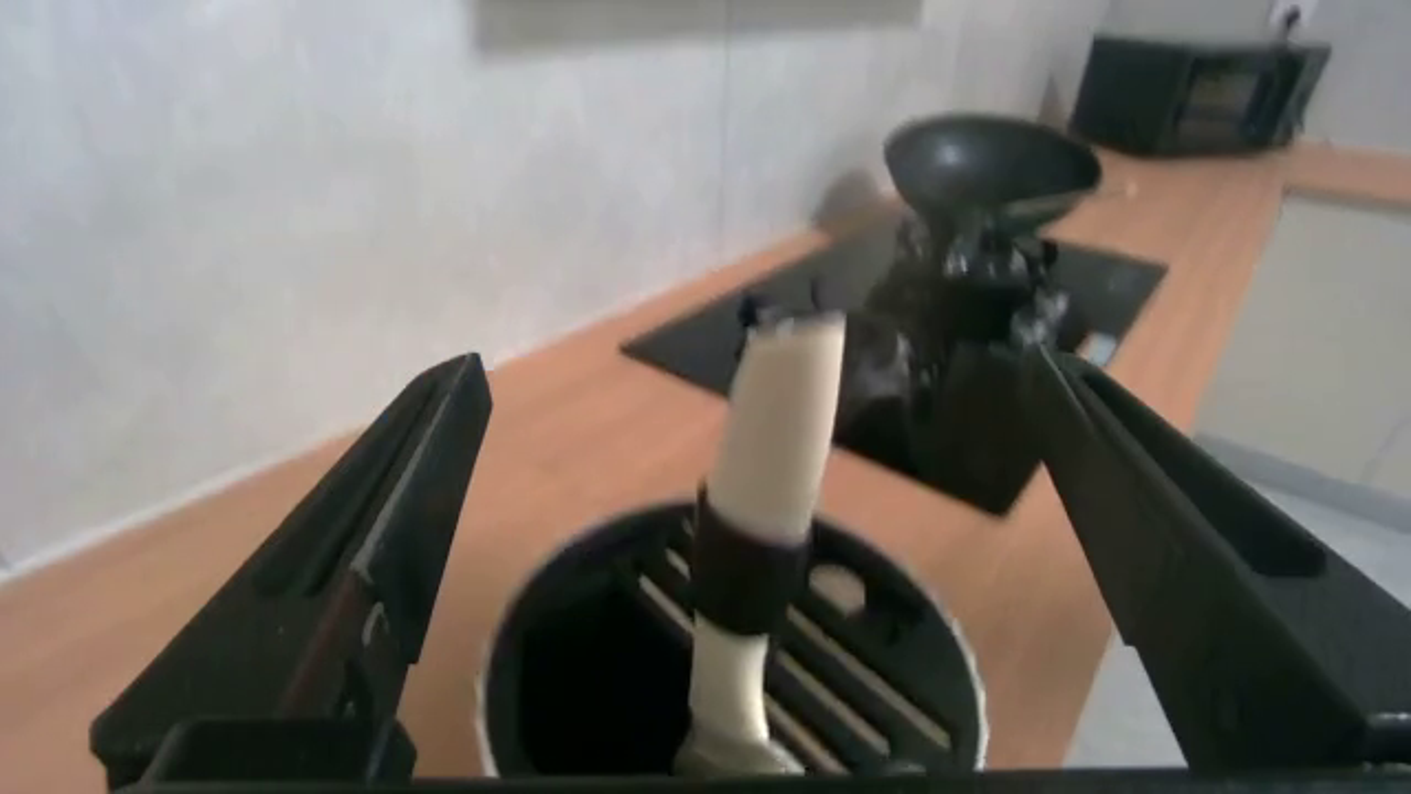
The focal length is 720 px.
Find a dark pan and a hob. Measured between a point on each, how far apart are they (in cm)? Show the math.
Dark pan: pixel (993, 159), depth ≈ 99.7 cm
Hob: pixel (1116, 287), depth ≈ 89.6 cm
Difference in the image plane ≈ 22.6 cm
Depth difference = 99.7 - 89.6 = 10.1 cm
Total distance = √(difference in the image plane² + depth difference²) = √(22.6² + 10.1²) = 24.8 cm
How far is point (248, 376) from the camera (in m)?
0.509
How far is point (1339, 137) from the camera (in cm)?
142.0
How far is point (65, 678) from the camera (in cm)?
37.5
